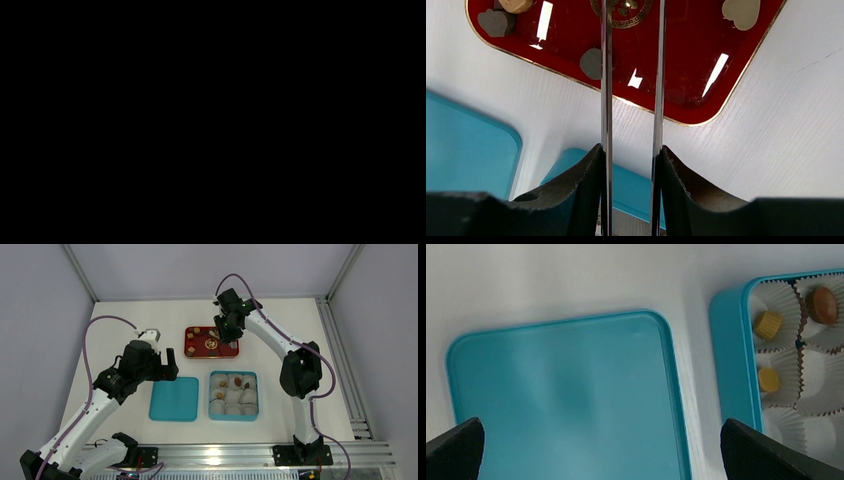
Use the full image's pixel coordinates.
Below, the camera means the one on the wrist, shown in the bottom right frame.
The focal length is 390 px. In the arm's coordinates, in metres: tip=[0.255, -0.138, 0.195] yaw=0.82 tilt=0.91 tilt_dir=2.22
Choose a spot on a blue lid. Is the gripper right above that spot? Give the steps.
Blue lid: pixel (571, 424)
Spot straight below the gripper: (556, 406)
Offset right in the image ≈ 0.013 m
Offset up in the image ≈ -0.015 m
Image right, in the arm's axes = (cos(yaw), sin(yaw)) = (cos(0.82), sin(0.82)) = (0.682, 0.731)
Image up, in the arm's axes = (-sin(yaw), cos(yaw)) = (-0.731, 0.682)
Move = offset right * image right + offset up * image up = 0.013 * (0.682, 0.731) + (-0.015) * (-0.731, 0.682) = (0.020, -0.001) m
Goal = tip + move = (0.255, -0.138) + (0.020, -0.001) = (0.275, -0.139) m
Distance to move = sqrt(0.020^2 + (-0.001)^2) = 0.02002 m
Lined up (within 0.02 m)? 0.02002 >= 0.02, so no
